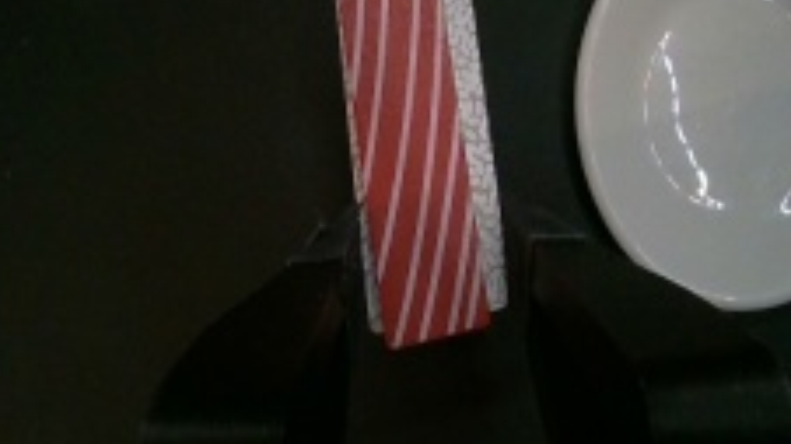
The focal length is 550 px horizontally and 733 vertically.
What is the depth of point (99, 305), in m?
0.20
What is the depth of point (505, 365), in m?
0.18
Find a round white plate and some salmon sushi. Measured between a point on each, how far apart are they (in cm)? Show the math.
Round white plate: pixel (733, 89), depth ≈ 17.2 cm
Salmon sushi: pixel (411, 138), depth ≈ 13.0 cm
Offset in the image plane ≈ 10.3 cm
Depth offset = 17.2 - 13.0 = 4.2 cm
Distance = √(offset in the image plane² + depth offset²) = √(10.3² + 4.2²) = 11.1 cm
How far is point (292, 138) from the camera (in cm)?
19.1
